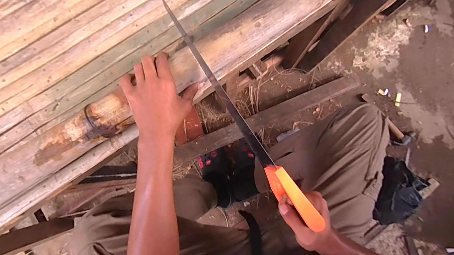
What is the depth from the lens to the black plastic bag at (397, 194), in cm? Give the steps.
Opposite edges: (396, 158), (382, 224)
Actual size across the view ≈ 24.3 cm
Apparent size = sqrt((396 - 382)^2 + (224 - 158)^2) = 67 px
Focal length ≈ 210 px
Depth = focal length * actual size / apparent size = 210 * 24.3 / 67 = 76.2 cm
